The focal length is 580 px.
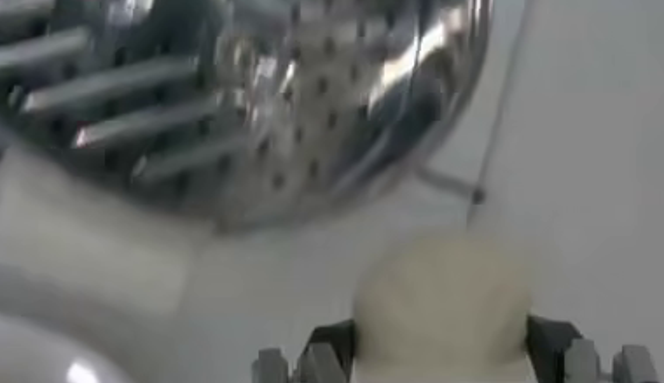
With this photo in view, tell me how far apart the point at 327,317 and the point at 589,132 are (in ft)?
1.175

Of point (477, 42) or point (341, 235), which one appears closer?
point (477, 42)

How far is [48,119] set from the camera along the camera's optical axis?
29.9 centimetres

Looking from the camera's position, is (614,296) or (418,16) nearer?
(418,16)

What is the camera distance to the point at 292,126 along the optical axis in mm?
353

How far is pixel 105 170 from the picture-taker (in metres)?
0.309

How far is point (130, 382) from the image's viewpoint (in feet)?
1.373

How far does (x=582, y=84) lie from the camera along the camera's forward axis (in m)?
0.616

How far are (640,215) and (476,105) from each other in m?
0.252

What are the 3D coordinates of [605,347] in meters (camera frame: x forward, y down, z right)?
(0.600, 0.172, 0.301)

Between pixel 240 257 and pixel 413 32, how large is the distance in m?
0.229

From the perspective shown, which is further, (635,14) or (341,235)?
(635,14)

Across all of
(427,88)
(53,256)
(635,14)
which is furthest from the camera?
(635,14)

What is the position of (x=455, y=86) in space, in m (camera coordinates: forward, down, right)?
(0.325, -0.060, 0.071)

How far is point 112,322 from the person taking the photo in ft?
1.444

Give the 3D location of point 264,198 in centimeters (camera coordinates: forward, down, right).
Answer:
(34.4, 0.4, -3.7)

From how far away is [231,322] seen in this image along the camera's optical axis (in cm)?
47.4

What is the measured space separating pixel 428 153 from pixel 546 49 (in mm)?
362

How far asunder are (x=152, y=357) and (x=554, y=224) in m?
0.404

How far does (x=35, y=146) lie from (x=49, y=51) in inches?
2.16

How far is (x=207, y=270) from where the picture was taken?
470 millimetres

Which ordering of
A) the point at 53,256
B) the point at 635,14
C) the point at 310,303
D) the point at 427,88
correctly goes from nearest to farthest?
1. the point at 53,256
2. the point at 427,88
3. the point at 310,303
4. the point at 635,14

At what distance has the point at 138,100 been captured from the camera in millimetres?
318
